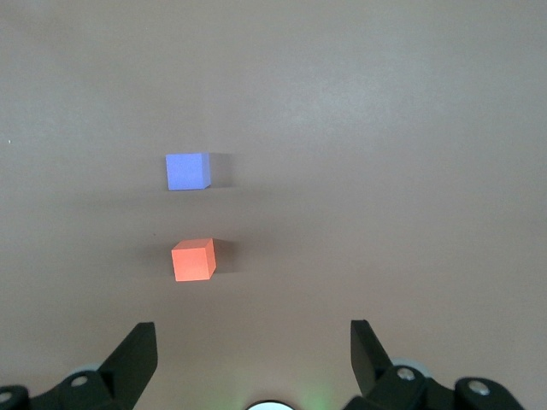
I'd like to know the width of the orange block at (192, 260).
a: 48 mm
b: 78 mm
b
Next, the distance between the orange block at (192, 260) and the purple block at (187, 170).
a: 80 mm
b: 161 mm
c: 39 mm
b
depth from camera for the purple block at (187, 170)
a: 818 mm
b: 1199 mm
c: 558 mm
c
